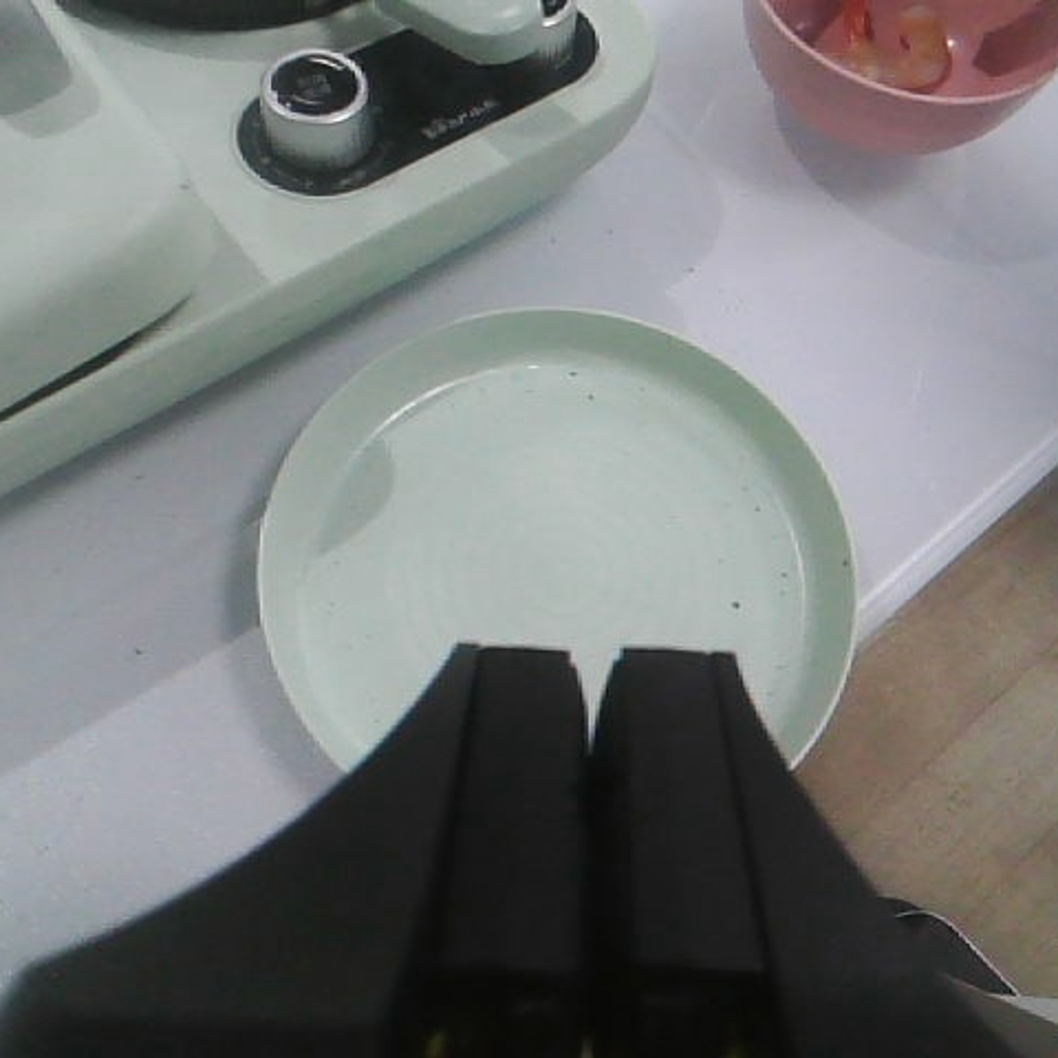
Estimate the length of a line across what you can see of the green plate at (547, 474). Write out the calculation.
True size ~ 18.4 cm
Edge pixels: (262, 541), (844, 532)
Size in pixels = sqrt((844 - 262)**2 + (541 - 532)**2) = 582 px
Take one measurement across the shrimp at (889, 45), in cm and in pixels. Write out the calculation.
True size ~ 5.8 cm
Edge pixels: (816, 40), (948, 50)
Size in pixels = sqrt((948 - 816)**2 + (50 - 40)**2) = 132 px
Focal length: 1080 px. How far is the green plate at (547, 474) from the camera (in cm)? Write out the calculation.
Distance from the camera = focal length * true size / size in pixels = 1080 * 18.4 / 582 = 34.1 cm
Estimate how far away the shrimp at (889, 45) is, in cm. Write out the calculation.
Distance from the camera = focal length * true size / size in pixels = 1080 * 5.8 / 132 = 47.5 cm
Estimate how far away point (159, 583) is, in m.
0.336
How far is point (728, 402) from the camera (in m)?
0.380
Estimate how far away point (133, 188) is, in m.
0.277
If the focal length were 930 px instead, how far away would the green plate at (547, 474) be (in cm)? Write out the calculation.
Distance from the camera = focal length * true size / size in pixels = 930 * 18.4 / 582 = 29.4 cm
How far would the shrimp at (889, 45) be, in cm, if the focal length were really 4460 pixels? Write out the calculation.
Distance from the camera = focal length * true size / size in pixels = 4460 * 5.8 / 132 = 196.0 cm
